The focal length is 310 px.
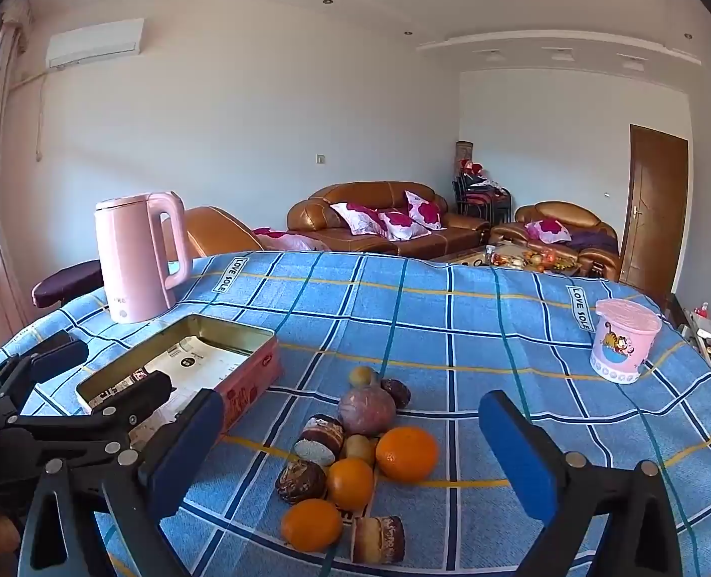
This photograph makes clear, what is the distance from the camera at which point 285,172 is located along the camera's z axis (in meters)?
2.566

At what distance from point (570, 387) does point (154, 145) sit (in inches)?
101.78

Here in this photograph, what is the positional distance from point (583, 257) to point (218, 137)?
3484 millimetres

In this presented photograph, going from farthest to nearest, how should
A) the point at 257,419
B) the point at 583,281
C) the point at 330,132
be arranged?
the point at 330,132 > the point at 583,281 > the point at 257,419

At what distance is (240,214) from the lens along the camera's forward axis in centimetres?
240.8

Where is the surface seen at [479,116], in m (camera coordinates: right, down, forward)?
(1.818, -2.543, 3.749)

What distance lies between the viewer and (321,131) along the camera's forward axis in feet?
8.803

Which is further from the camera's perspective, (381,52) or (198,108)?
(381,52)

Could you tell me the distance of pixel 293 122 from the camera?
8.087 feet

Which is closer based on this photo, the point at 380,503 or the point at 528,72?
the point at 380,503

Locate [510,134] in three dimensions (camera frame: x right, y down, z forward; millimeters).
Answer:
(2147, -2152, 3498)

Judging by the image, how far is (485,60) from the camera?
3092 millimetres

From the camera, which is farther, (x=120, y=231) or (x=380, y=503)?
(x=120, y=231)

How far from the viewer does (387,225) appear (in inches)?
102.29

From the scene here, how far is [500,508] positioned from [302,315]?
35.8 centimetres

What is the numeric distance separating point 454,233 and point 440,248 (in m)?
0.435

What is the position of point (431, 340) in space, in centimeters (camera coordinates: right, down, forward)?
(9.9, 6.7, 38.5)

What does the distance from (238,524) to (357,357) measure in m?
0.232

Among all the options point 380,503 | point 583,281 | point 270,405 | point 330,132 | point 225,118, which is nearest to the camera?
point 380,503

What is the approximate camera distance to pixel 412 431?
0.209 metres

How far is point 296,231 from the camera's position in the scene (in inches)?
101.24

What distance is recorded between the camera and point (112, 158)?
1564 millimetres

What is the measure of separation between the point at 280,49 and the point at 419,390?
3.023 meters
